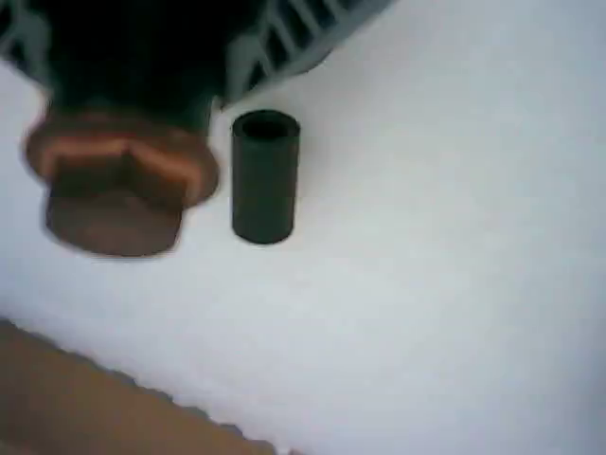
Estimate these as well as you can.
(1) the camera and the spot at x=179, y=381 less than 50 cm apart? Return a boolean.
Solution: true
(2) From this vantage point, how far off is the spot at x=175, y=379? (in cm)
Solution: 24 cm
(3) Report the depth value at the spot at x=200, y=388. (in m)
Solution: 0.24 m
